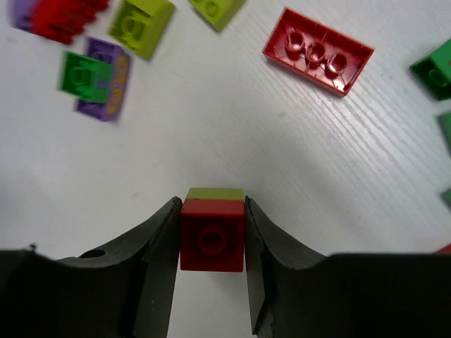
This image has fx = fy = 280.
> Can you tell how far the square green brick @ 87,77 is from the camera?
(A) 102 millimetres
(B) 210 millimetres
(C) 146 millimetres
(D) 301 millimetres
B
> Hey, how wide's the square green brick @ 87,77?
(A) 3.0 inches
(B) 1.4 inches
B
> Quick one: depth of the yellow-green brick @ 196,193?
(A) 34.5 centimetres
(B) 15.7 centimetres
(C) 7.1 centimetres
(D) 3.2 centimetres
B
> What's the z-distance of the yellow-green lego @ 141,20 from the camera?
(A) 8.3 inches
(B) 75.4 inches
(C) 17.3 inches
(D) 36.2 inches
A
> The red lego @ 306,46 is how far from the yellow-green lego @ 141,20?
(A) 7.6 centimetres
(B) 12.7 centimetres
B
